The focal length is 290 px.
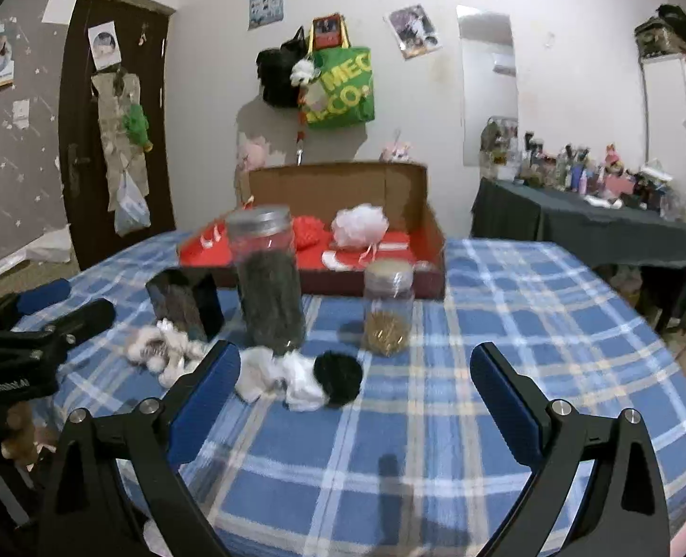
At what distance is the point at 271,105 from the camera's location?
1.232 meters

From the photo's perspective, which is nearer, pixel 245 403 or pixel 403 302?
pixel 245 403

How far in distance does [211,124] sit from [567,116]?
2.000 m

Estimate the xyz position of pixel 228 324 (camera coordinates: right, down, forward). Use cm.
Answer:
(-12.7, 5.2, 30.6)

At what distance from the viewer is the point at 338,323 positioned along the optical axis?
304 mm

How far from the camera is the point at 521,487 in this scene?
0.390ft

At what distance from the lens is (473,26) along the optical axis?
0.942 meters

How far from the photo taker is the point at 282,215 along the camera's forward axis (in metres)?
0.222

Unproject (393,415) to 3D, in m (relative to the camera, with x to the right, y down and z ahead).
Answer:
(0.035, 0.099, 0.192)

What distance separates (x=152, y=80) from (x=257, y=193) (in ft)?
5.147

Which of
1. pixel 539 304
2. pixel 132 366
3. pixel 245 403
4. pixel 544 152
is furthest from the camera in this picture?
pixel 544 152

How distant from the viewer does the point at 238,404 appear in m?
0.204

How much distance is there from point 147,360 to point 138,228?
1.414m

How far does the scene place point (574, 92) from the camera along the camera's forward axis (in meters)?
0.953

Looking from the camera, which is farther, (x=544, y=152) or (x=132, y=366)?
(x=544, y=152)

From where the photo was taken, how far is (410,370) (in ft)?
0.768

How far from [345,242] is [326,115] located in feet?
3.099

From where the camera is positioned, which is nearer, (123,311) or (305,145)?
(123,311)

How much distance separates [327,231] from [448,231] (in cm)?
105.3

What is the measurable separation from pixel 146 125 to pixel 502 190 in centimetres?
180.6

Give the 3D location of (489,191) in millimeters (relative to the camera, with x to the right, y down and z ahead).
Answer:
(656, -383, 1151)

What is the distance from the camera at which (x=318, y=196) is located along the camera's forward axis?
561mm

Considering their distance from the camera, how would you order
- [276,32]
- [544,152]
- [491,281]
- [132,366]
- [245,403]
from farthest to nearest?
[276,32] > [544,152] > [491,281] > [132,366] > [245,403]
